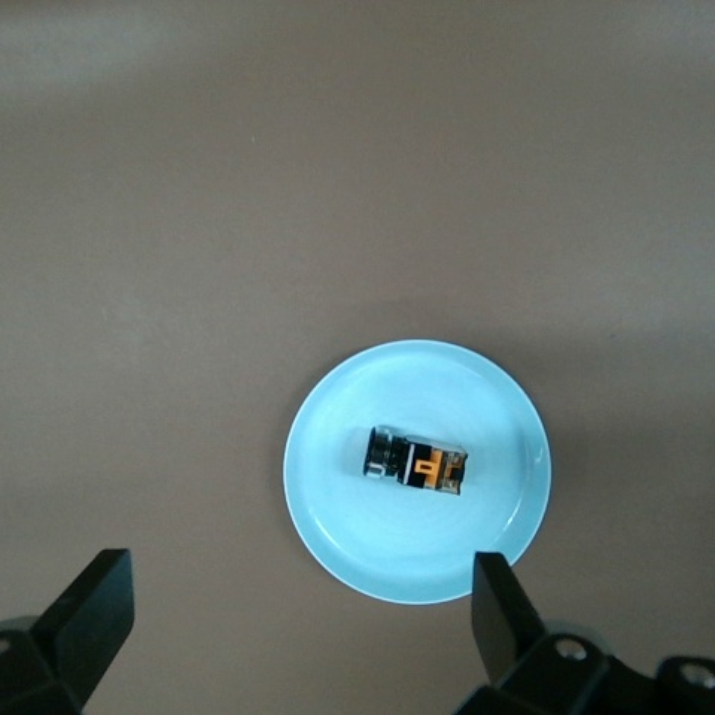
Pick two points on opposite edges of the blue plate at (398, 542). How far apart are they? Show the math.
Real size ≈ 18.5 cm
Edges: (307, 544), (525, 396)
Size in pixels = √((525 - 307)² + (544 - 396)²) = 263 px
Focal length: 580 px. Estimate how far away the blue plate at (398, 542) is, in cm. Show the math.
Depth = focal length × real size / size in pixels = 580 × 18.5 / 263 = 40.8 cm
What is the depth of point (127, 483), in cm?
42.5
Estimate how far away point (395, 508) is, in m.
0.42
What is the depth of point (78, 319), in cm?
42.2
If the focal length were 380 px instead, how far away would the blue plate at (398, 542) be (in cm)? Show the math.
Depth = focal length × real size / size in pixels = 380 × 18.5 / 263 = 26.7 cm
